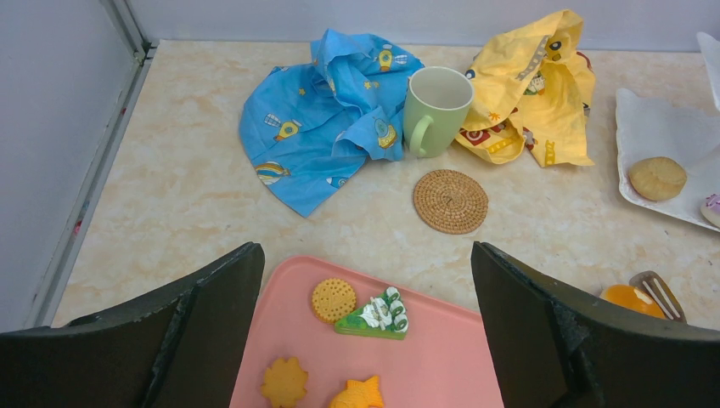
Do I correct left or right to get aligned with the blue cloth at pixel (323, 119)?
Left

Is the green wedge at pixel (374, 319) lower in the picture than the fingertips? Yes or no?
Yes

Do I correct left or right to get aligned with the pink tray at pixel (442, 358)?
Right

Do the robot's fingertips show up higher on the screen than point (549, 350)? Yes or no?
Yes

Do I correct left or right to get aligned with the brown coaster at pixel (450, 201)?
Right

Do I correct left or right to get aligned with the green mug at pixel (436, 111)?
Right

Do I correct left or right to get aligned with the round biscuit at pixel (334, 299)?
Left

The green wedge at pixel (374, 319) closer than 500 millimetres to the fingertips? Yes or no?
Yes

